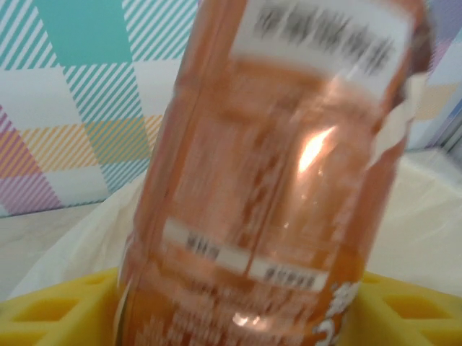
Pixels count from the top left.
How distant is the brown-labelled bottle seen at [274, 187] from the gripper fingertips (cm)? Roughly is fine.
Estimated at 5 cm.
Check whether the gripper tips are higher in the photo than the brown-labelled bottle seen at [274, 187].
No.
